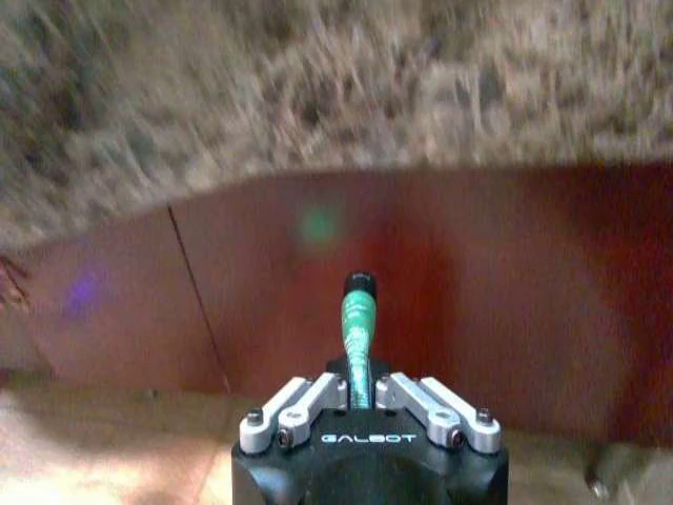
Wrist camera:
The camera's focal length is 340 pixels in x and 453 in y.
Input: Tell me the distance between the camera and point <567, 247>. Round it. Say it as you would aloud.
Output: Sixteen inches
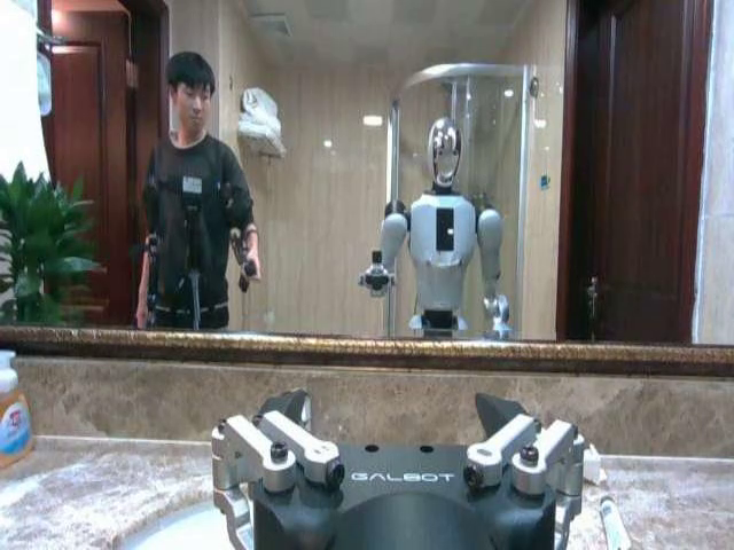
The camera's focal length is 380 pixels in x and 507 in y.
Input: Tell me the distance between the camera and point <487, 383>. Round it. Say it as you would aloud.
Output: Nineteen inches
